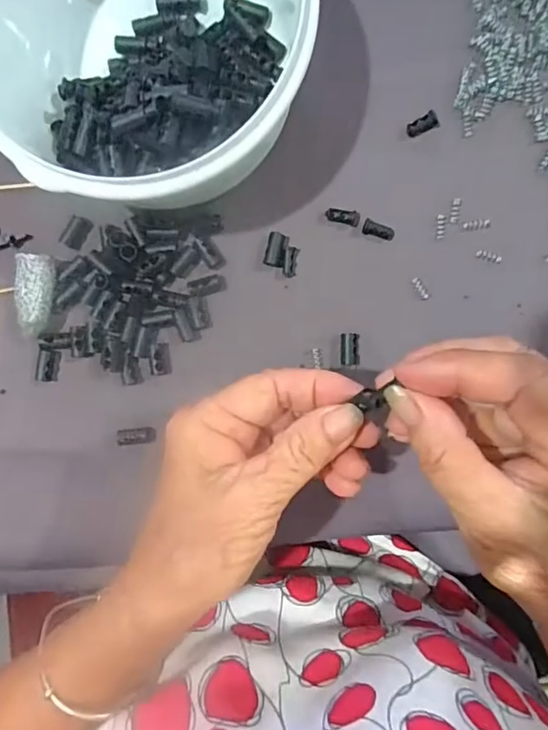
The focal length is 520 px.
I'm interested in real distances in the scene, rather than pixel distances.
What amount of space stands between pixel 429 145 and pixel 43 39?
0.716ft

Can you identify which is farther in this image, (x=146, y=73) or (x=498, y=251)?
(x=498, y=251)

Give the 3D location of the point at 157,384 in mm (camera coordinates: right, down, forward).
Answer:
(-68, 11, 301)

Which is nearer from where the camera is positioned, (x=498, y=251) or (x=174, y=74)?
(x=174, y=74)

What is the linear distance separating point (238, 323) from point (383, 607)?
187 millimetres

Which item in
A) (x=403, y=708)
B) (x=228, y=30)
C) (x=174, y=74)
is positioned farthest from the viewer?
(x=228, y=30)

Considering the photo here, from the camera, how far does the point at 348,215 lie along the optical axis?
28.8 cm

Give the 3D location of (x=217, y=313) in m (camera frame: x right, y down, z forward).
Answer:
(-0.033, -0.030, 0.300)

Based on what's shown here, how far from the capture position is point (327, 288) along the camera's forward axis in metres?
0.296

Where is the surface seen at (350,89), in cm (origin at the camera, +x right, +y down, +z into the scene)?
(4.3, -15.3, 28.8)

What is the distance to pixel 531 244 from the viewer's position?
0.287 m

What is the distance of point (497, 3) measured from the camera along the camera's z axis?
0.279 m

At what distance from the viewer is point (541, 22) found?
0.276 m

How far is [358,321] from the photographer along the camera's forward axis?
0.295 meters

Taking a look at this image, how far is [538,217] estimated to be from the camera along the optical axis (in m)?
0.285

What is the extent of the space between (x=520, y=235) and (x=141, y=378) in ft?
0.750

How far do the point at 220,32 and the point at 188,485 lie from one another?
0.240 metres

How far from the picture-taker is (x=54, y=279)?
0.290m

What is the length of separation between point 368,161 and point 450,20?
86mm

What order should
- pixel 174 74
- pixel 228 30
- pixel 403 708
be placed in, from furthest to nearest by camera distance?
pixel 228 30 > pixel 174 74 > pixel 403 708

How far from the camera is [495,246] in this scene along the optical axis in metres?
0.288

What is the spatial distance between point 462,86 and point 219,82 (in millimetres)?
133

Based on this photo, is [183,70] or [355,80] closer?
[183,70]
